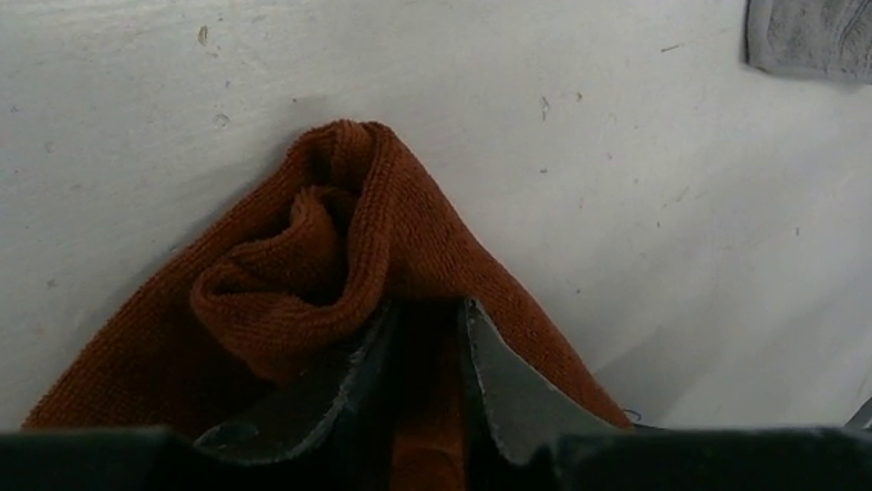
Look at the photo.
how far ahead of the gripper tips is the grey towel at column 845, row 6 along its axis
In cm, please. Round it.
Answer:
The grey towel at column 845, row 6: 16 cm.
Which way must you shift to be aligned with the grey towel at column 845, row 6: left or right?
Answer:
Right.
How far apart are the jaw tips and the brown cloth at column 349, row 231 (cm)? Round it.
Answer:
Around 3 cm to the brown cloth at column 349, row 231.
